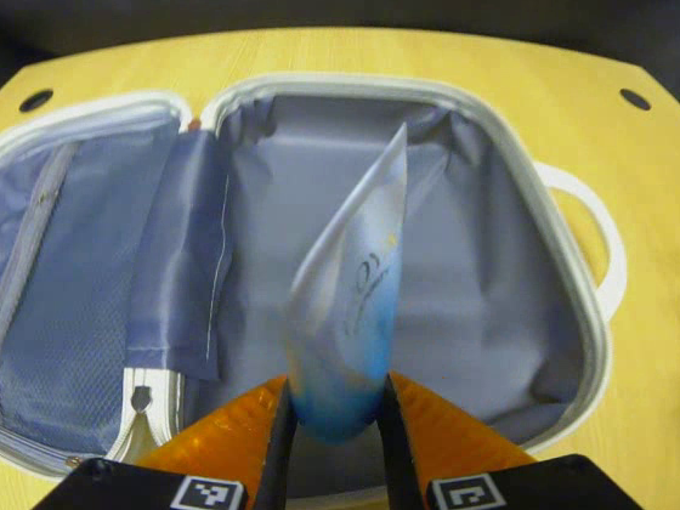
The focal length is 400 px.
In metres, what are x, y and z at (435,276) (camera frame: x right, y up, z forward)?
(0.057, -0.015, 0.228)

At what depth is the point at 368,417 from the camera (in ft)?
0.426

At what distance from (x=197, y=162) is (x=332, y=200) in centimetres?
9.3

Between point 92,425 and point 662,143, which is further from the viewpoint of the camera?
point 662,143

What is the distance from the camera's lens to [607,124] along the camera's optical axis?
33.8 cm

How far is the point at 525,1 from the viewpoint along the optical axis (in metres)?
0.352

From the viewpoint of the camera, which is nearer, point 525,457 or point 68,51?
point 525,457

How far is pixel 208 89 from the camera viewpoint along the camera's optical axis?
341mm

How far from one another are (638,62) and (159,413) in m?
0.753

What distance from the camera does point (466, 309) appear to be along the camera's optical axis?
8.44 inches

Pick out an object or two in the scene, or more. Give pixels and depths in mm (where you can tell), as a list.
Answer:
- white handle (599, 232): 257 mm
- zipped mesh pocket (23, 299)
- white suitcase (557, 262): 184 mm
- pale blue skin care tube (351, 287)

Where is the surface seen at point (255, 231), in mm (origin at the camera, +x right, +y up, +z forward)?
(-53, 16, 239)

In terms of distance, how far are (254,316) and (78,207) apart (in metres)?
0.149

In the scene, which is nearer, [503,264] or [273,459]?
[273,459]

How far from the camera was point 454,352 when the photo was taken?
0.201 meters

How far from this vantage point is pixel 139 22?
36.7cm

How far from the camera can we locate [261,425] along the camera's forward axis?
107 millimetres

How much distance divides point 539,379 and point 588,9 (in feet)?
1.768
